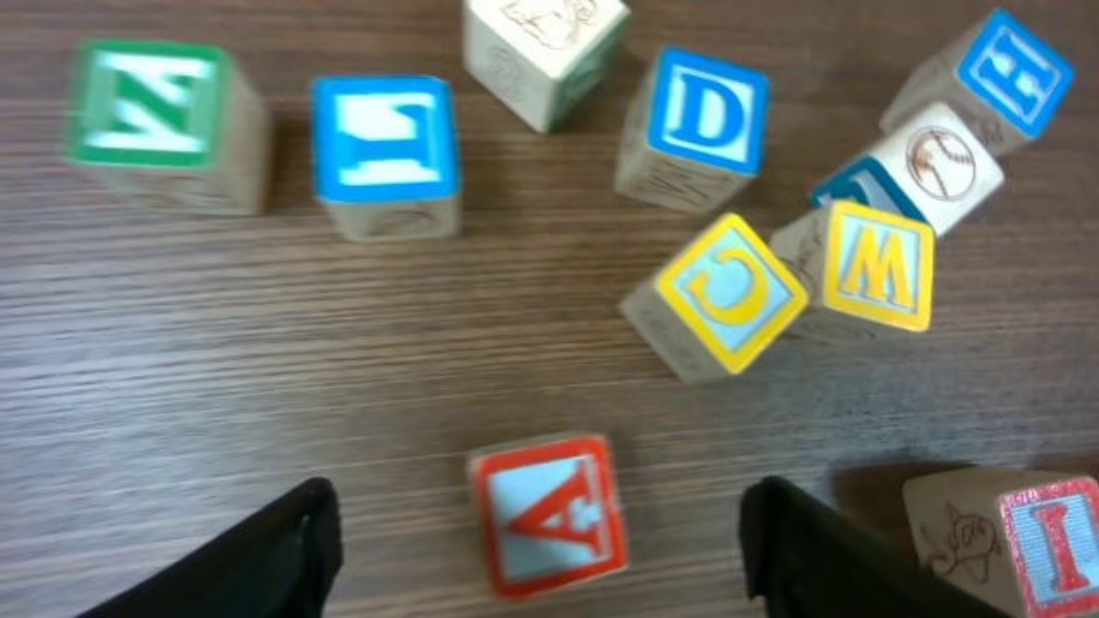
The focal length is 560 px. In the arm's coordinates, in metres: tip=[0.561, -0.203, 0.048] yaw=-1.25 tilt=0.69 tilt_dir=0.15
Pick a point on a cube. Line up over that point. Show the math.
Cube: at (550, 512)
Spot straight below the gripper: (530, 492)
Offset right in the image ≈ 0.005 m
Offset up in the image ≈ -0.004 m
Image right, in the arm's axes = (cos(yaw), sin(yaw)) = (cos(-1.25), sin(-1.25)) = (0.315, -0.949)
Image up, in the arm's axes = (-sin(yaw), cos(yaw)) = (0.949, 0.315)
Move = offset right × image right + offset up × image up = 0.005 × (0.315, -0.949) + (-0.004) × (0.949, 0.315) = (-0.002, -0.006) m
Goal = tip + move = (0.561, -0.203) + (-0.002, -0.006) = (0.559, -0.209) m
Length of the move = √((-0.002)² + (-0.006)²) = 0.006 m
Lined up to begin with (within 0.02 m)? 0.006 < 0.02, so yes
